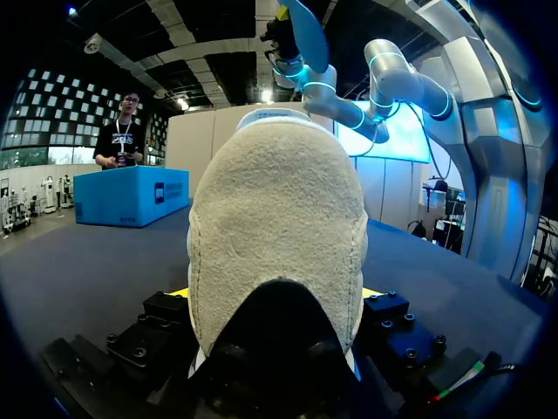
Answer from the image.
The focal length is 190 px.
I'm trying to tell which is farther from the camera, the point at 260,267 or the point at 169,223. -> point at 169,223
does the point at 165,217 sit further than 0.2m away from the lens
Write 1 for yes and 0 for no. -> 1
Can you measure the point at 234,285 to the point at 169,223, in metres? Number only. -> 0.415
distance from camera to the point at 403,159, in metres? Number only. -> 1.510
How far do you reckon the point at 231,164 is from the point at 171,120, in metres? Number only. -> 3.048
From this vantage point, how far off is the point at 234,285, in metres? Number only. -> 0.064
